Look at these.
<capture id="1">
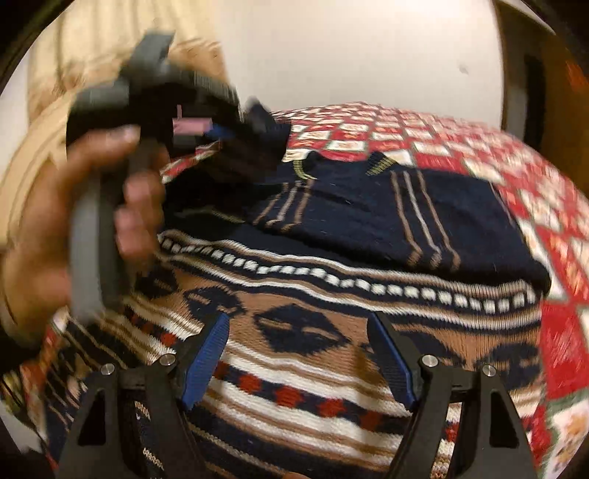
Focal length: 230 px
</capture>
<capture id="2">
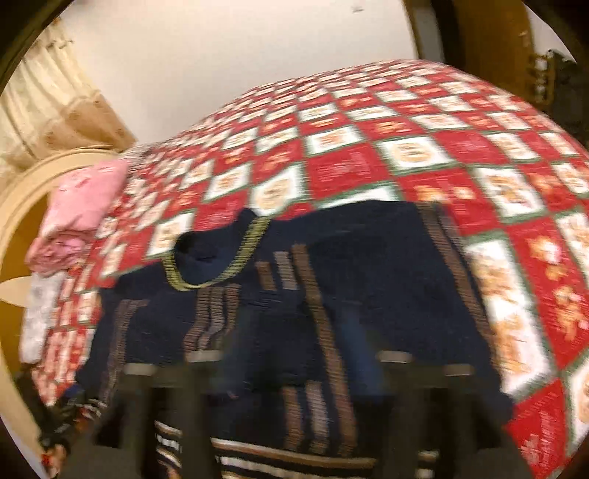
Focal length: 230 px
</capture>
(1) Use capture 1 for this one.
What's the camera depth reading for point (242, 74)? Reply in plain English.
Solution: That's 136.8 centimetres.
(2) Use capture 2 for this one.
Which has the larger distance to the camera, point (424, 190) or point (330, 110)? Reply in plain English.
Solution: Point (330, 110) is farther.
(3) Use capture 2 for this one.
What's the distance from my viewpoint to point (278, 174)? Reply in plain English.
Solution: Estimated at 31.5 centimetres.
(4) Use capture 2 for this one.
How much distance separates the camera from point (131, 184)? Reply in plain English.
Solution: Estimated at 69.5 centimetres.
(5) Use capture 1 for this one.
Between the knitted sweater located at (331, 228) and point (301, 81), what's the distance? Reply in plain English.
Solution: ~186.7 centimetres
